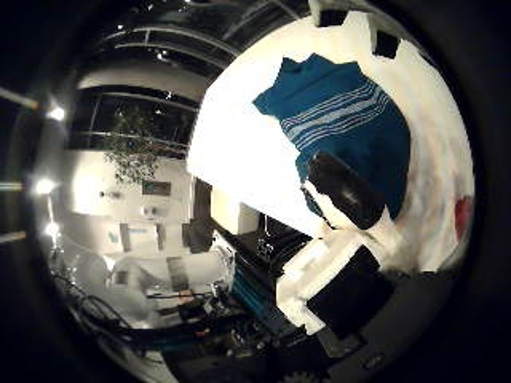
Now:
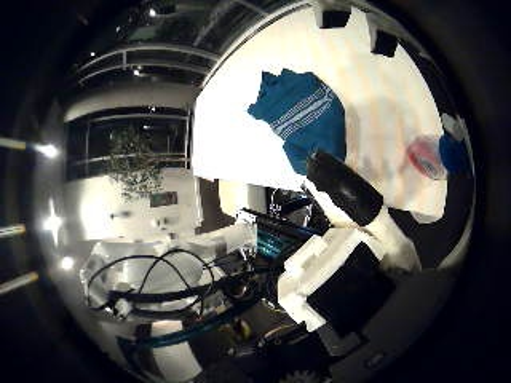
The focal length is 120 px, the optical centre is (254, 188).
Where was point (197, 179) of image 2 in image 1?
[193, 176]
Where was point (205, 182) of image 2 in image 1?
[200, 181]
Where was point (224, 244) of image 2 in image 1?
[185, 281]
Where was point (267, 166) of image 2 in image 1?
[265, 184]
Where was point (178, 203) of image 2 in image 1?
[170, 195]
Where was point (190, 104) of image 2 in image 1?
[202, 96]
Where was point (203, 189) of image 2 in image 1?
[198, 187]
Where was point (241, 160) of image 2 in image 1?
[235, 167]
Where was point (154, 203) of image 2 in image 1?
[145, 190]
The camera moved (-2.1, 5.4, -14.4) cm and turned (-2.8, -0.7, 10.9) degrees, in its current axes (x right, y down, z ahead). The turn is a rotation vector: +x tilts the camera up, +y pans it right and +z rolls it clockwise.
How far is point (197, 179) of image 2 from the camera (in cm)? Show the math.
Same point in image 1: (193, 176)
Lens distortion: small
Corrected for the turn = (193, 176) rotated by (2.8, 0.7, -10.9) degrees = (193, 182)
Disparity in x = 193 - 197 = -4 px, too small to triangulate
Estimated depth ≈ 316.2 cm
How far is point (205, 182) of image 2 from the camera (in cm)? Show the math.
Same point in image 1: (200, 181)
Lens distortion: small
Corrected for the turn = (200, 181) rotated by (2.8, 0.7, -10.9) degrees = (201, 185)
Disparity in x = 201 - 205 = -4 px, too small to triangulate
Estimated depth ≈ 304.3 cm
